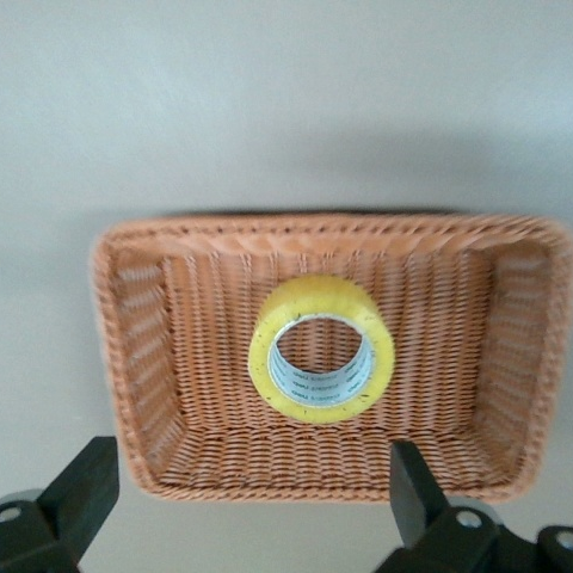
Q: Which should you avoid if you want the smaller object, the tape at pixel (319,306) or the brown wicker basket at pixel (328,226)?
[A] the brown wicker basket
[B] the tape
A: [A]
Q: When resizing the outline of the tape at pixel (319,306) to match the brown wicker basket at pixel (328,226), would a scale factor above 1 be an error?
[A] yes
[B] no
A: [B]
